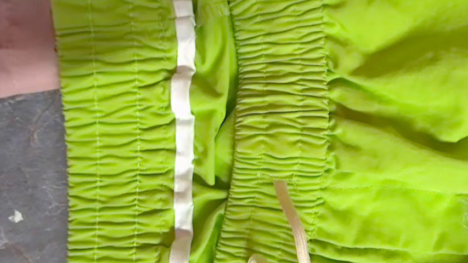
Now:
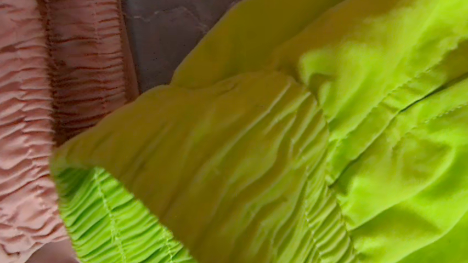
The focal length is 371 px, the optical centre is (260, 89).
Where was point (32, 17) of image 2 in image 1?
out of view
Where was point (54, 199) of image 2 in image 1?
out of view
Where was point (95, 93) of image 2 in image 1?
out of view
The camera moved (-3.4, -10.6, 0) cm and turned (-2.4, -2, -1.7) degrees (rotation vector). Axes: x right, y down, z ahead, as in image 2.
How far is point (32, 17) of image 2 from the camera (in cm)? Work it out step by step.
Match in image 1: out of view, so can't triangulate
Depth ≈ 13.4 cm
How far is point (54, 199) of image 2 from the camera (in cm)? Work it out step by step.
Match in image 1: out of view, so can't triangulate
Depth ≈ 12.9 cm
